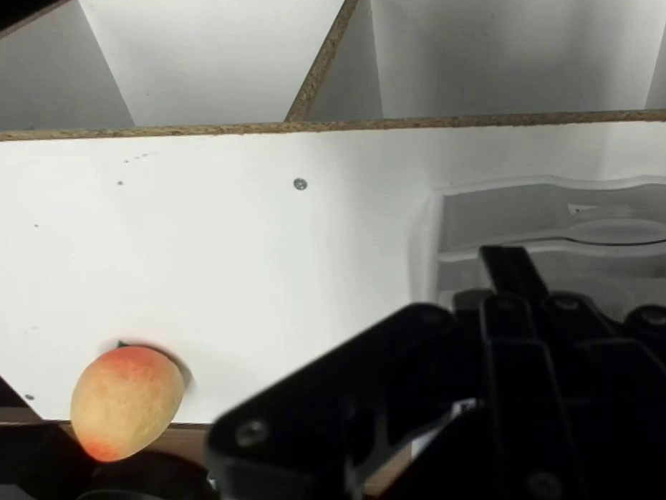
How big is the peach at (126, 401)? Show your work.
Physical size ~ 7.1 cm
Edge pixels: (95, 359), (154, 440)
Size in pixels = sqrt((154 - 95)**2 + (440 - 359)**2) = 100 px
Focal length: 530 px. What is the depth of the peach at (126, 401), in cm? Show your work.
Distance from the camera = focal length * physical size / size in pixels = 530 * 7.1 / 100 = 37.6 cm
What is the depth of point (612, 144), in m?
0.270
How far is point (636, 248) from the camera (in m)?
0.221
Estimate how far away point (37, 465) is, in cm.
62.8
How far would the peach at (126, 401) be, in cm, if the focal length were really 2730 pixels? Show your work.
Distance from the camera = focal length * physical size / size in pixels = 2730 * 7.1 / 100 = 193.8 cm
